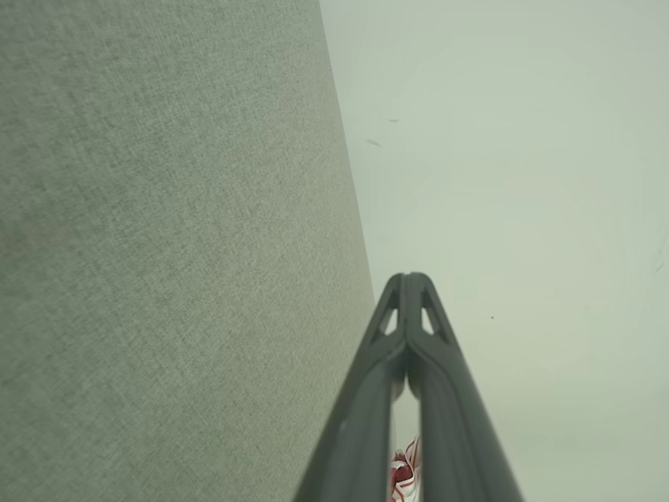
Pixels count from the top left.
depth at point <24, 192> (mm):
133
sensor-to-point <274, 335> distance (mm):
270
sensor-to-point <24, 140> distance (mm):
133
point <190, 83> depth from viewpoint (mm):
206
depth reading for point <264, 220> (mm):
268
sensor-to-point <37, 470> distance (mm):
135
distance from camera to point <125, 71> (mm):
170
